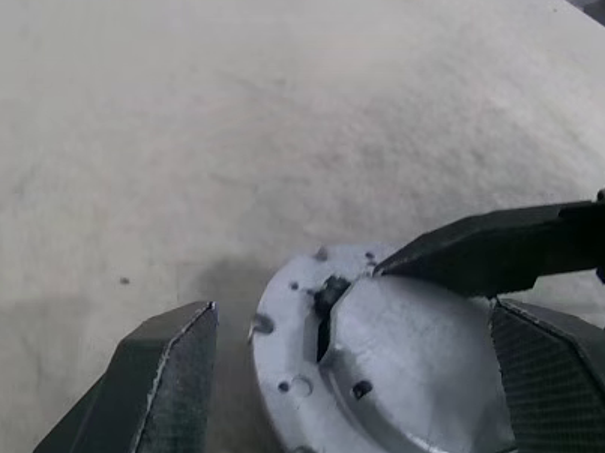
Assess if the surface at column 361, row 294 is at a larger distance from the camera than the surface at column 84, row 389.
Yes

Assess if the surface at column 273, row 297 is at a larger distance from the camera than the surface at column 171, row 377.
Yes

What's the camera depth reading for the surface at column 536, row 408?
It's about 9.0 cm away.

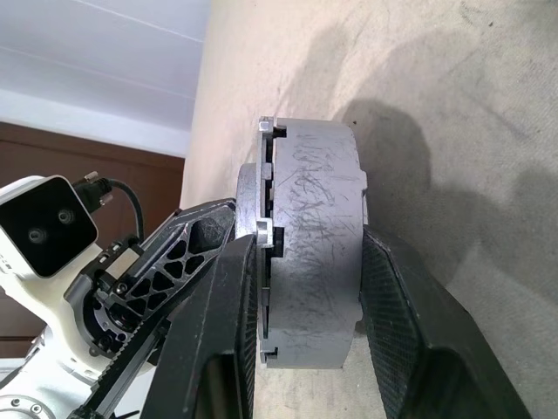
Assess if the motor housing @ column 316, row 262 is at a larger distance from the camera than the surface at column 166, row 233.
No

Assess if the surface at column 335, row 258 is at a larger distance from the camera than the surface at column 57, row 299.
No

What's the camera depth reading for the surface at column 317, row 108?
It's about 19.7 cm away.

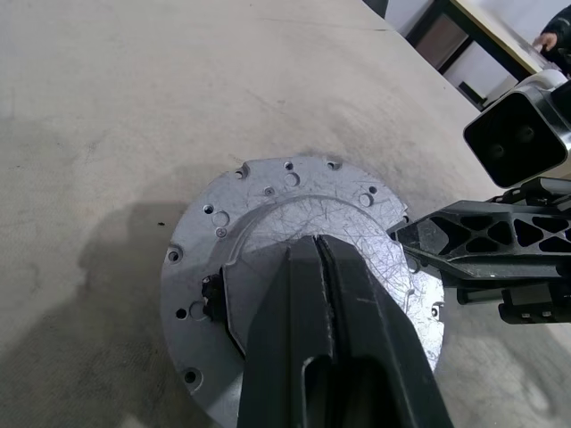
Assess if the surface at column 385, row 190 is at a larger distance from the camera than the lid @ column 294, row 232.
Yes

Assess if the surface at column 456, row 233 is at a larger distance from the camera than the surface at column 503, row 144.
No

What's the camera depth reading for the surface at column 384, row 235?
It's about 10.9 cm away.

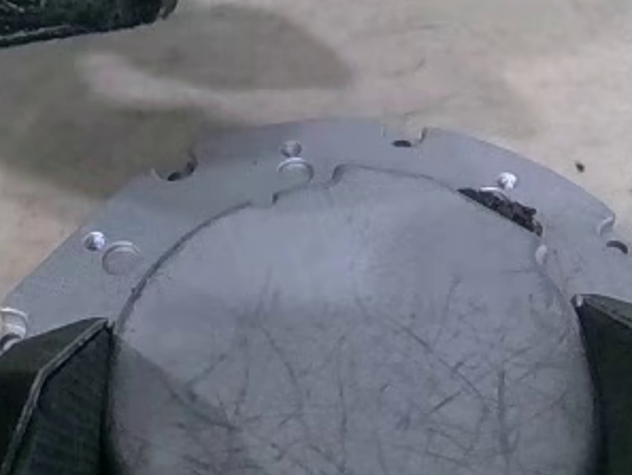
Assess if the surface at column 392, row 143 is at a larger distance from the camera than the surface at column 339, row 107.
No

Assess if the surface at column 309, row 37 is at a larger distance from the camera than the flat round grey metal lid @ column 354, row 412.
Yes

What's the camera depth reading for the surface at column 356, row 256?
It's about 10.9 cm away.

